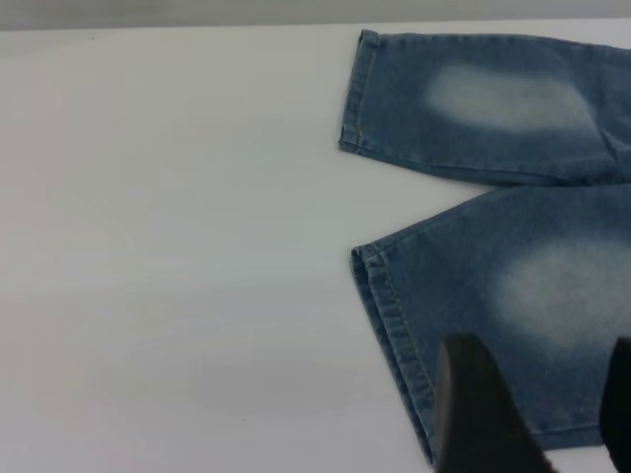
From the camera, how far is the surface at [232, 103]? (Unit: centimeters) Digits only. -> 61.4
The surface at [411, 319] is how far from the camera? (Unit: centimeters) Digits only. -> 47.9
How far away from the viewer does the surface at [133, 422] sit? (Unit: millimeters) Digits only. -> 427
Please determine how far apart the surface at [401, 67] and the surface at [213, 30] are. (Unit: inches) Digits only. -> 8.4
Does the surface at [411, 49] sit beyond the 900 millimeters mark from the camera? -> nope
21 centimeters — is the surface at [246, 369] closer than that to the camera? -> nope
